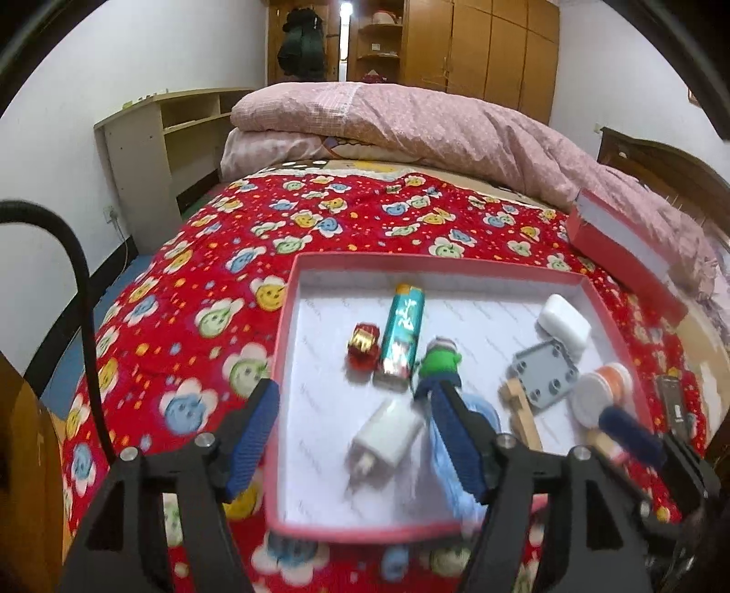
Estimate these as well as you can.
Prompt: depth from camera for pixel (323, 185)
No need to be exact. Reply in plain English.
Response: From the lens, pixel (323, 185) is about 41 cm away.

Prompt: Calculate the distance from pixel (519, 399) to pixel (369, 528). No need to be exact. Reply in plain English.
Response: The distance of pixel (519, 399) from pixel (369, 528) is about 12 cm.

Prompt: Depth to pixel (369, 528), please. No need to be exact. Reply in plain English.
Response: Measured from the camera, pixel (369, 528) is 11 cm away.

